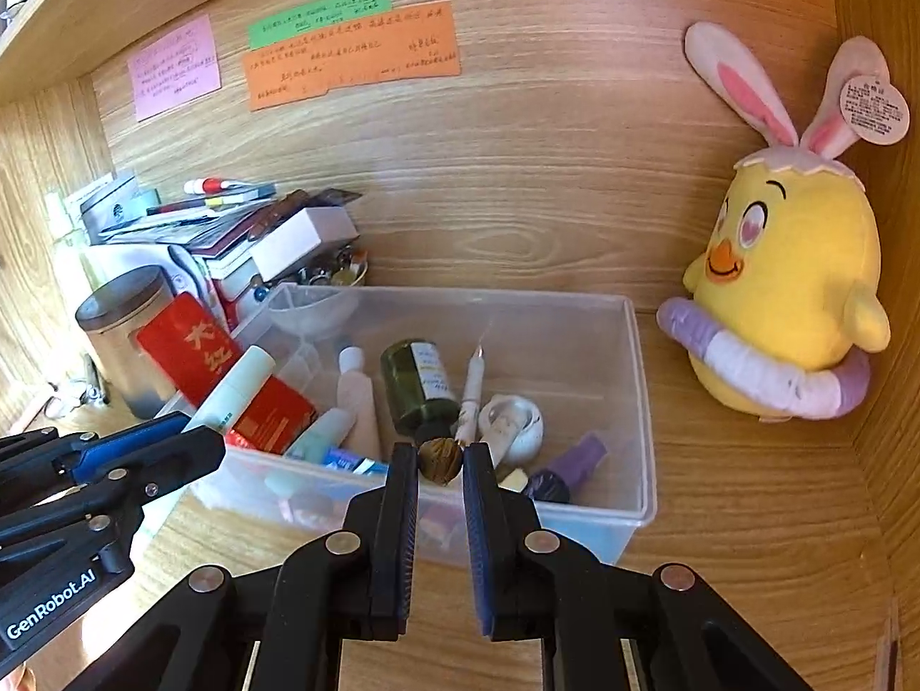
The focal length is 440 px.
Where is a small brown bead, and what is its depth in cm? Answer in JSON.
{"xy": [441, 461], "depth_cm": 12.9}
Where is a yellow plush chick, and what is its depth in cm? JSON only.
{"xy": [793, 297], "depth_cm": 17.7}
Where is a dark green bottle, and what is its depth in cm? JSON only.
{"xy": [418, 383], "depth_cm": 26.0}
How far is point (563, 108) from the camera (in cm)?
29.1
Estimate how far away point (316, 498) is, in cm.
19.7
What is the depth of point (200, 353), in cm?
24.6
